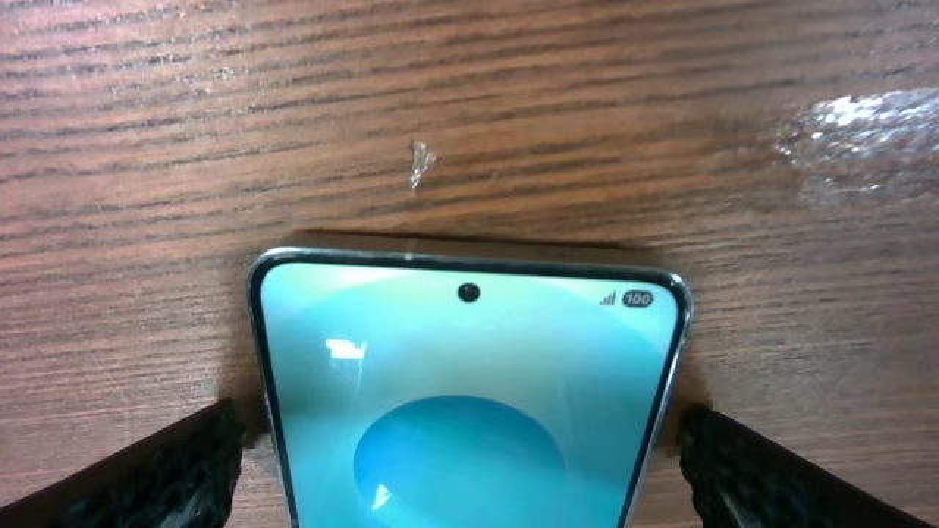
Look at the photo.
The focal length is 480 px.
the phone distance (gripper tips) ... 0.023 m.
